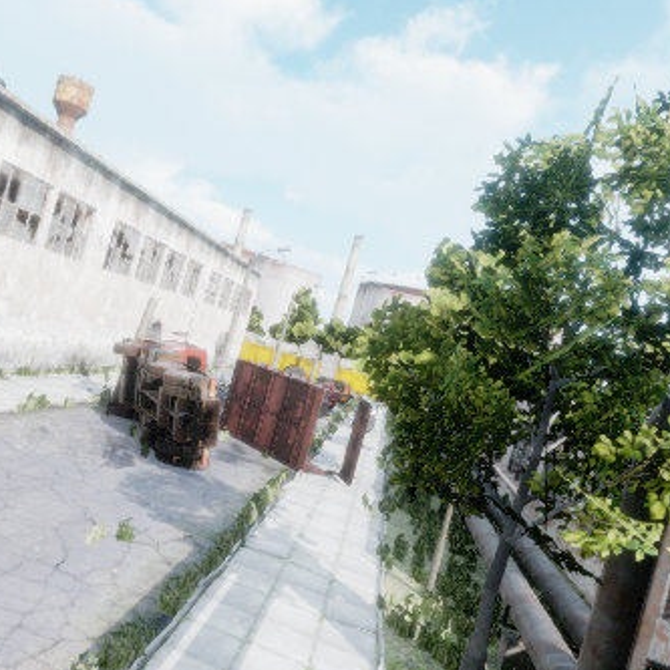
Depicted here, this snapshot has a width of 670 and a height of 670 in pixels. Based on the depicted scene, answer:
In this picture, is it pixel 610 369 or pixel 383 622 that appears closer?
pixel 610 369

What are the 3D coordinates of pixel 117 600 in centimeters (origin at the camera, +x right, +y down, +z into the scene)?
(-340, 412, 970)

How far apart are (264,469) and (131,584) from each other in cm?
1188

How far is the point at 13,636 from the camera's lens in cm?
781

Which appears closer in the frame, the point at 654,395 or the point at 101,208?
the point at 654,395

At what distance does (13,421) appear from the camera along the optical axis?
18.0m

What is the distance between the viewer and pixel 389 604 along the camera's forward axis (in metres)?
13.5

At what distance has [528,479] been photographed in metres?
9.64

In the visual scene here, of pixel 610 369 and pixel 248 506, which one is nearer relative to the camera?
pixel 610 369

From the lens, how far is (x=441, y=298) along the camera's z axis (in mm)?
22764

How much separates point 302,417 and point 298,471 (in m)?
2.15

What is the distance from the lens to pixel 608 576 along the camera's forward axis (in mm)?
8709

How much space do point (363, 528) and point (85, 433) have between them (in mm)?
8868

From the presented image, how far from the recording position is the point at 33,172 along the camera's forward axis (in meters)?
23.0

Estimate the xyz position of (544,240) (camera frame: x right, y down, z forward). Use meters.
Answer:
(2.83, -1.34, 9.58)

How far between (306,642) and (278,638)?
51 cm

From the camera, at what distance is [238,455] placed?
23207mm

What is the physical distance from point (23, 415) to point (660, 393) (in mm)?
17395

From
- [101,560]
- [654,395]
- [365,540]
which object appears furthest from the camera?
[365,540]

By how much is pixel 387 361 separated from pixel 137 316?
30.4 meters

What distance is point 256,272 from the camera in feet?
208

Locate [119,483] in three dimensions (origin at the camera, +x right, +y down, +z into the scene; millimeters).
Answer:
(-5396, 3706, 15459)

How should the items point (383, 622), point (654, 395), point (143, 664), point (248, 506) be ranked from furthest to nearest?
1. point (248, 506)
2. point (383, 622)
3. point (654, 395)
4. point (143, 664)
